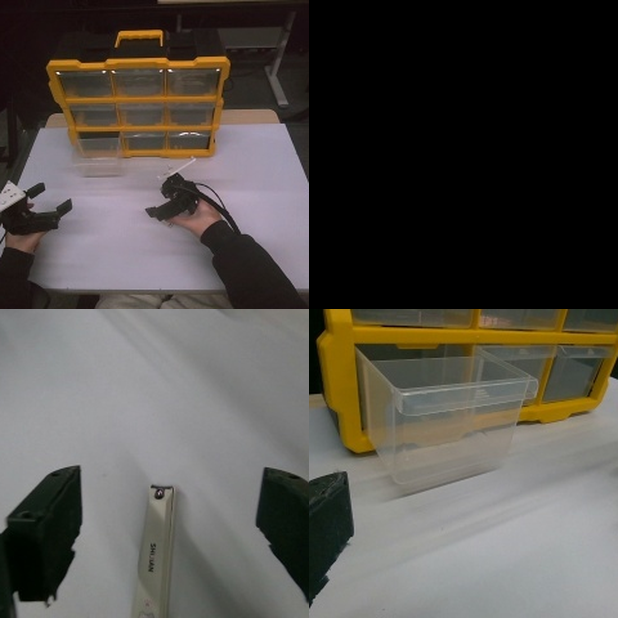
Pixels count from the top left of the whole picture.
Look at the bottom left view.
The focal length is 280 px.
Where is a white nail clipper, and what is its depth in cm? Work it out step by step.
Pixel: (157, 554)
Edge pixels: (141, 550), (172, 553)
Size in pixels = sqrt((172 - 141)^2 + (553 - 550)^2) = 31 px
Actual size: about 1.5 cm
Distance from the camera = focal length * actual size / size in pixels = 280 * 1.5 / 31 = 13.5 cm
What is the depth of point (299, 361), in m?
0.160
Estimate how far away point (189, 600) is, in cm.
12.1
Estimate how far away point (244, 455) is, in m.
0.143
